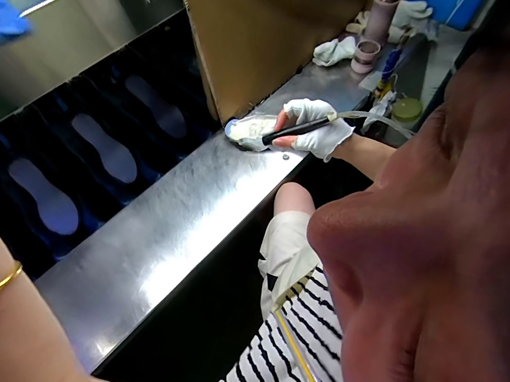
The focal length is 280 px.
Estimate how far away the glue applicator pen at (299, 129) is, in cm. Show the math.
Edges: (261, 141), (338, 117)
True span parallel to the image plane ≈ 11.6 cm
Apparent span = √((338 - 261)² + (141 - 117)²) = 81 px
Distance = focal length × true span / apparent span = 280 × 11.6 / 81 = 40.1 cm
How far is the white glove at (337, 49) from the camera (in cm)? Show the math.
Edges: (312, 59), (356, 44)
True span parallel to the image plane ≈ 13.9 cm
Apparent span = √((356 - 312)² + (59 - 44)²) = 46 px
Distance = focal length × true span / apparent span = 280 × 13.9 / 46 = 84.6 cm
